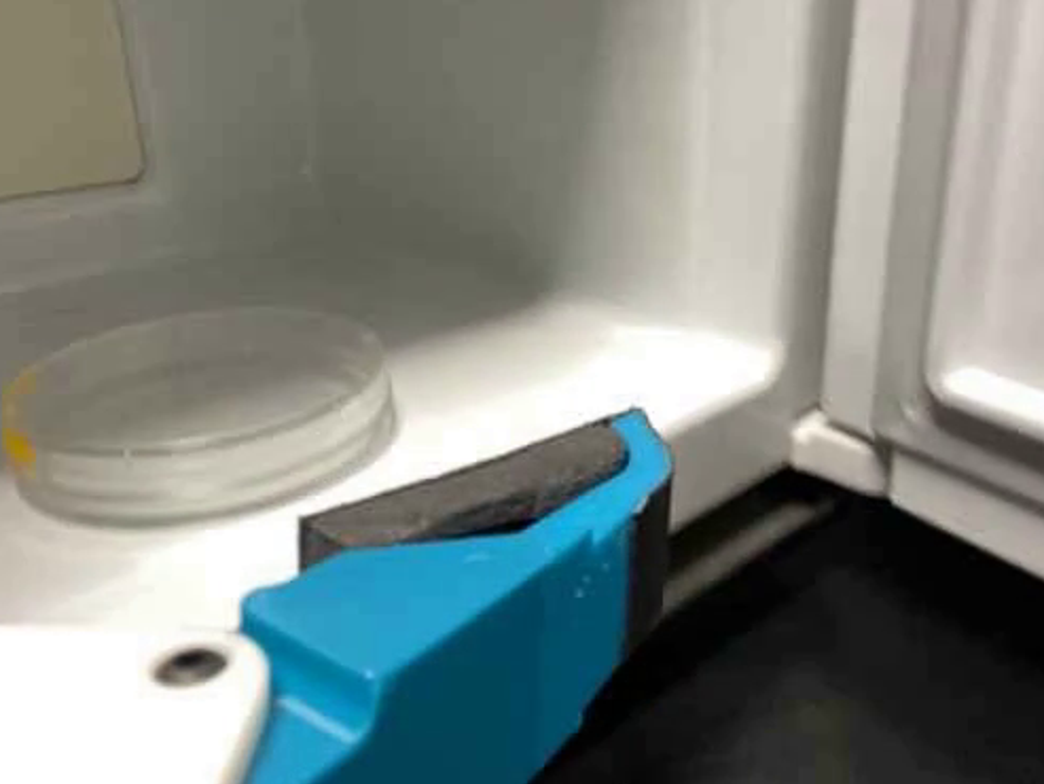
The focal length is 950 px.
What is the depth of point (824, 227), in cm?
25.6
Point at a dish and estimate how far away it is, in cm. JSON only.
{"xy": [193, 401], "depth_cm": 26.3}
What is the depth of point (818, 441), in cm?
28.0
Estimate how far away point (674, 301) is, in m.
0.294
